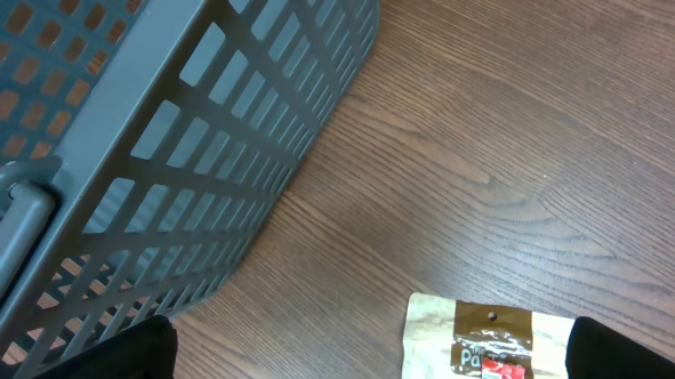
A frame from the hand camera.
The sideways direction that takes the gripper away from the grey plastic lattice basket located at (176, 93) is right.
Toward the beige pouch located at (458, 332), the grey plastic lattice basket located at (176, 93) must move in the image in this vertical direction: down.
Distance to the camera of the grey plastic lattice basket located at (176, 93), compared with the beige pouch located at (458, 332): closer.
